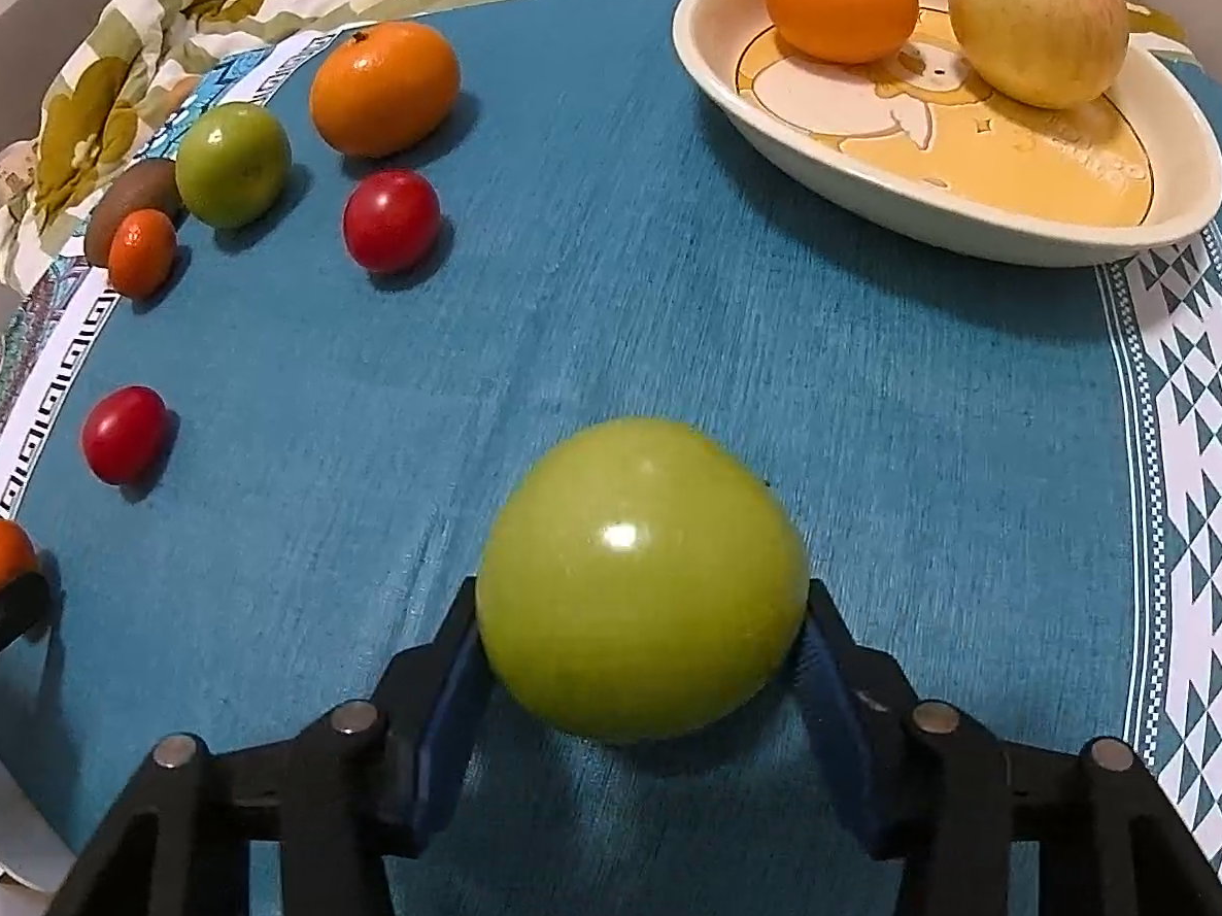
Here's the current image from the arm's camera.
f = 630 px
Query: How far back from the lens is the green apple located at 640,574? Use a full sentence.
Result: The camera's distance to the green apple located at 640,574 comes out to 8.1 centimeters.
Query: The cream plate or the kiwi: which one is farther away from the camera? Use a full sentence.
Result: Ranking the cream plate and the kiwi by depth, the farther comes out as the kiwi.
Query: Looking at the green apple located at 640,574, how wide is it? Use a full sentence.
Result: The span of the green apple located at 640,574 from edge to edge is 4.7 centimeters.
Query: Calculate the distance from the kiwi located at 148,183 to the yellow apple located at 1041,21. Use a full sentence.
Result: From the kiwi located at 148,183 to the yellow apple located at 1041,21 it is 36.5 centimeters.
